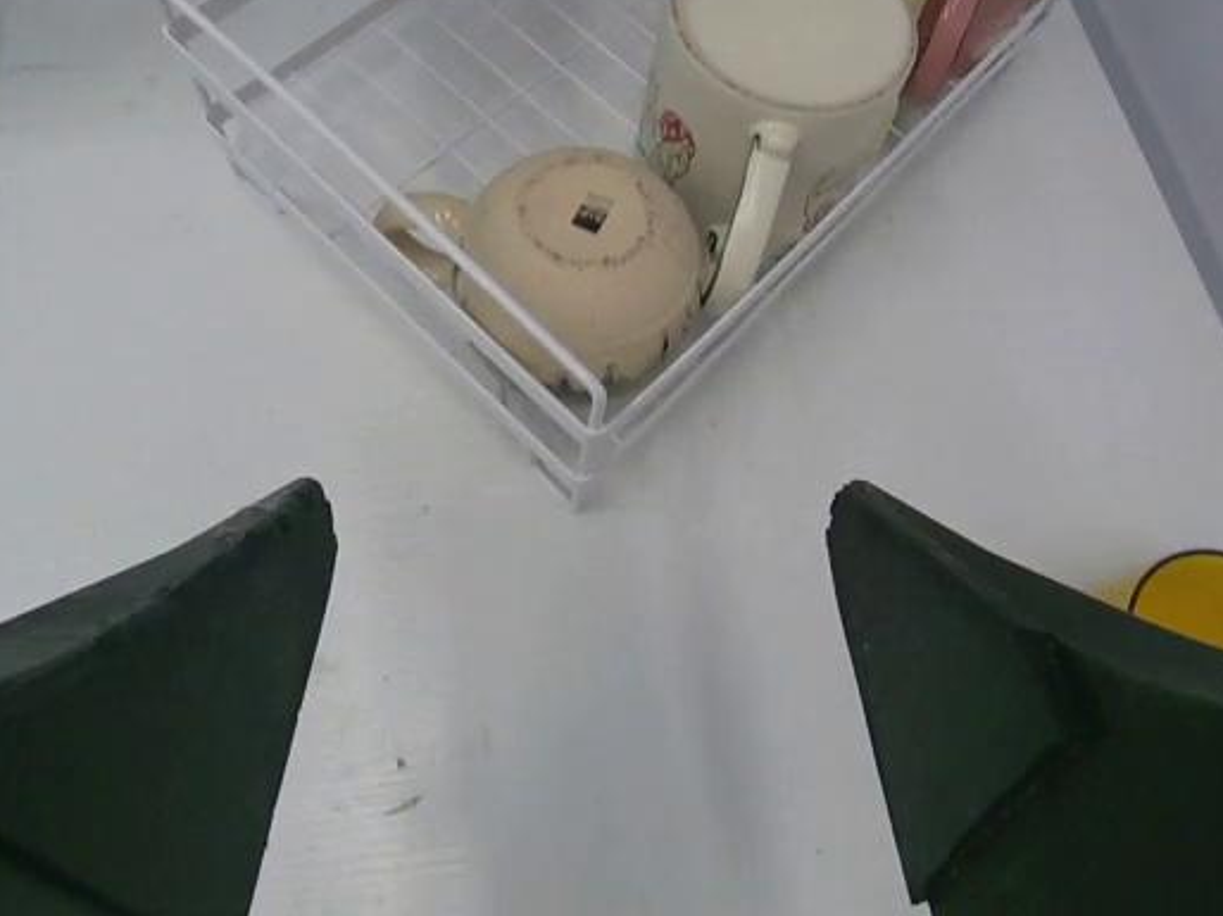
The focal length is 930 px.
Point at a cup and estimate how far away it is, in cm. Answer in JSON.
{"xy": [786, 46], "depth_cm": 35.9}
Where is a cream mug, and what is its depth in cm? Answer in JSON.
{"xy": [579, 231], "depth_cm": 33.9}
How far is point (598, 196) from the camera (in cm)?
34.6
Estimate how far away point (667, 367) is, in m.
0.355
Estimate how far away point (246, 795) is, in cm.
11.2
